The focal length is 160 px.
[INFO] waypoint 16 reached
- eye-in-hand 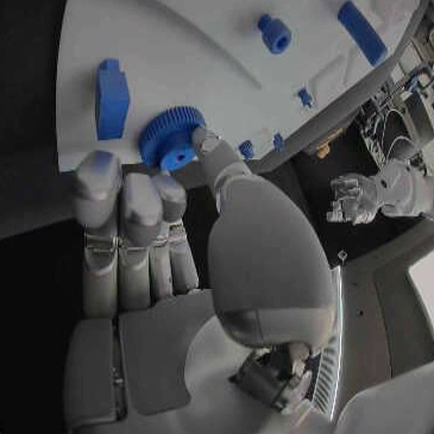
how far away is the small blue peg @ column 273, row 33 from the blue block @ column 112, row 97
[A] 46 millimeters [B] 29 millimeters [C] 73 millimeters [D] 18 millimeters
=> C
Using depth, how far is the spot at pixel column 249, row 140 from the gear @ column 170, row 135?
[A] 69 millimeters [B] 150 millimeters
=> B
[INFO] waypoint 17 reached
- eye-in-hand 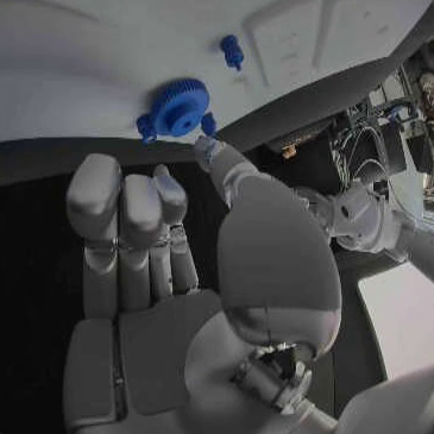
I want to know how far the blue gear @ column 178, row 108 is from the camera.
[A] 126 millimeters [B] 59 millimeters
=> A
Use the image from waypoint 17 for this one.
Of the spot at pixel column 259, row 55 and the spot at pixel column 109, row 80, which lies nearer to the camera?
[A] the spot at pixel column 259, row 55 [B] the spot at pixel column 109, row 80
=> B
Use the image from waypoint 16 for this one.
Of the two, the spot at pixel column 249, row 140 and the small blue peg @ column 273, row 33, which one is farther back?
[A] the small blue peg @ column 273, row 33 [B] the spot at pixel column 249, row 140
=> B
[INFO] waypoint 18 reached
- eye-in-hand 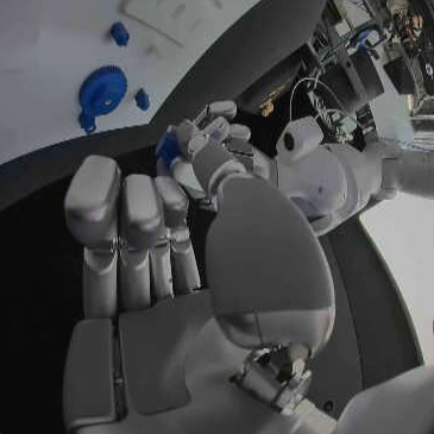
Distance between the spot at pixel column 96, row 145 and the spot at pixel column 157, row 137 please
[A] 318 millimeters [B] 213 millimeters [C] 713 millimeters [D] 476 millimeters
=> B
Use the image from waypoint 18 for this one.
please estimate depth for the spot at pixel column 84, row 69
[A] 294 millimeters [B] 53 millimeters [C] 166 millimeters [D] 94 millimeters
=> D
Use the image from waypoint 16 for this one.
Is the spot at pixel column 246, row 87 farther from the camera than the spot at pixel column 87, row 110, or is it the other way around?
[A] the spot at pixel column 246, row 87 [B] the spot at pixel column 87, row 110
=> A
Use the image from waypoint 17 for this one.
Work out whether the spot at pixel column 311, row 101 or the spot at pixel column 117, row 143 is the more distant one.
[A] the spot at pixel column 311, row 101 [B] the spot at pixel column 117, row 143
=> A
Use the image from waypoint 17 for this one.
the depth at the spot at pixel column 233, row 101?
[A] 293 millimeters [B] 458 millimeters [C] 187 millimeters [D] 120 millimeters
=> C
